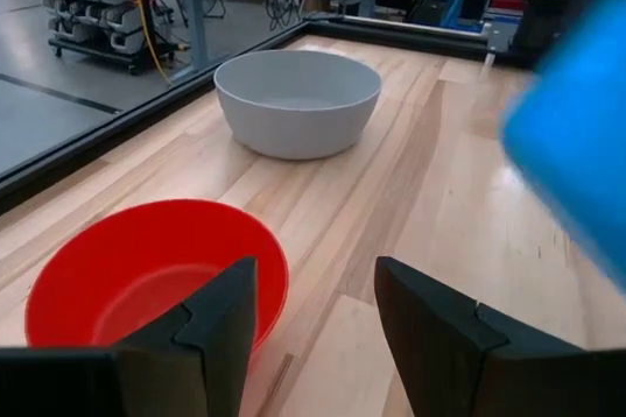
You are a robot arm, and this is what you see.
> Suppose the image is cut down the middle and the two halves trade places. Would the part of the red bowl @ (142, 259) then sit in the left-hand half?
No.
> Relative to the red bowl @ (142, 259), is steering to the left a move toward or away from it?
Toward.
